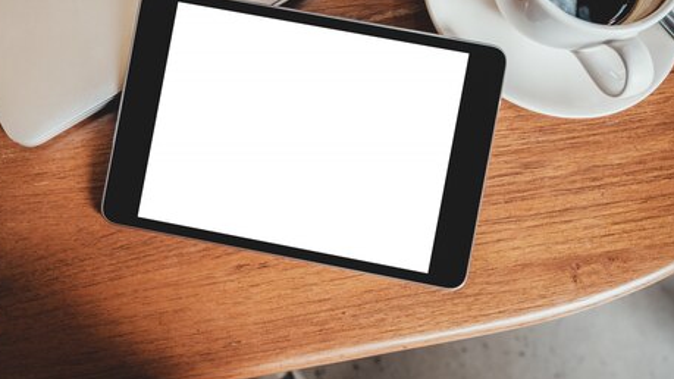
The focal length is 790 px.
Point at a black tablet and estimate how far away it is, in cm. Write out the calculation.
Position in the image: (303, 135)
Edges: (121, 103), (485, 168)
Apparent size = sqrt((485 - 121)**2 + (168 - 103)**2) = 370 px
Actual size ~ 19.5 cm
Depth = focal length * actual size / apparent size = 790 * 19.5 / 370 = 41.6 cm
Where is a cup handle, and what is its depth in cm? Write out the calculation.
Position in the image: (617, 74)
Edges: (579, 60), (654, 72)
Apparent size = sqrt((654 - 579)**2 + (72 - 60)**2) = 76 px
Actual size ~ 3.9 cm
Depth = focal length * actual size / apparent size = 790 * 3.9 / 76 = 40.5 cm
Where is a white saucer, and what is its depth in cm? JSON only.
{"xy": [486, 24], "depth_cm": 43.5}
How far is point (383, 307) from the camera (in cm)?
43.4
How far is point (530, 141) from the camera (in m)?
0.445
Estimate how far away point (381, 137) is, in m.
0.416
